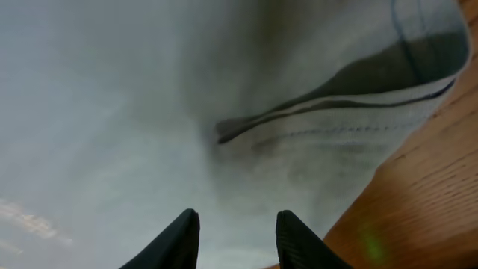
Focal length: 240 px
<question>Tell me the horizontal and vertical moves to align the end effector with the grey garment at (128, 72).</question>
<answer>45 mm left / 53 mm up</answer>
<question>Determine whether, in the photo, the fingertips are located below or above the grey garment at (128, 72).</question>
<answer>below</answer>
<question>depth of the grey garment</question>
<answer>~100 mm</answer>
